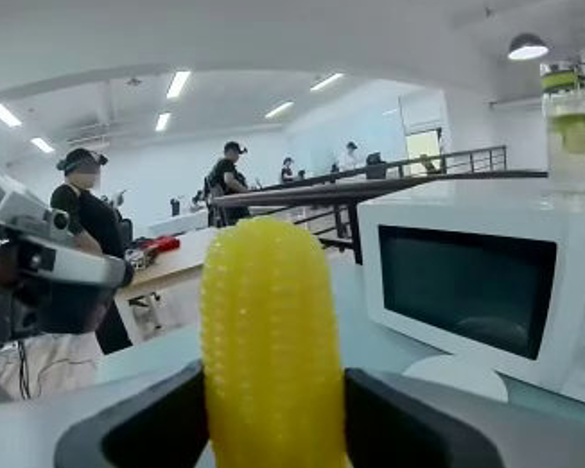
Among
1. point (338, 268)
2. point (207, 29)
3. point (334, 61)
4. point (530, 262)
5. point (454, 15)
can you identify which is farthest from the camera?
point (454, 15)

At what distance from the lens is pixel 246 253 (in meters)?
0.095

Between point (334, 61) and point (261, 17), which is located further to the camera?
point (334, 61)

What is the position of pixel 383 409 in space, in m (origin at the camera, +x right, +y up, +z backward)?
(0.028, -0.055, -0.074)

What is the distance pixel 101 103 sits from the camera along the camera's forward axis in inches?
153.57

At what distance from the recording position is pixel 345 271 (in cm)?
84.9

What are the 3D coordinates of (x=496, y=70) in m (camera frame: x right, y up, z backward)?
(4.411, 3.471, -4.511)

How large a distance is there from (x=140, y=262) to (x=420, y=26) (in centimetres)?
473.6

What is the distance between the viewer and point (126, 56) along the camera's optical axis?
1.648m

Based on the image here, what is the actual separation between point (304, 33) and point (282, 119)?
3.372 metres

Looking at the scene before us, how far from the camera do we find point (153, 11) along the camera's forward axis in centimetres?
165.4

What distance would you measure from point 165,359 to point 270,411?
0.567 m

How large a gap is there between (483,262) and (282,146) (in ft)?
19.591

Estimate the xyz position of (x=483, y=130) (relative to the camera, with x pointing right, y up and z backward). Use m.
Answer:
(4.321, 2.315, -5.177)

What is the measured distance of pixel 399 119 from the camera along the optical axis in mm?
4872

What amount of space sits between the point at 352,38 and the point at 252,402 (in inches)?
144.17

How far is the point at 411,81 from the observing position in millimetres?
3597

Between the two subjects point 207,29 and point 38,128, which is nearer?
point 207,29

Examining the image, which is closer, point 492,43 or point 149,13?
point 149,13

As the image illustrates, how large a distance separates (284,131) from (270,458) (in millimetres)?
6275

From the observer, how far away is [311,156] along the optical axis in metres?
5.762

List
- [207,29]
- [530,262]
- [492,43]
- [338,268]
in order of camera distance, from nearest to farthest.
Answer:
[530,262]
[338,268]
[207,29]
[492,43]

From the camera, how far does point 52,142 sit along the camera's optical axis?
4.115 m
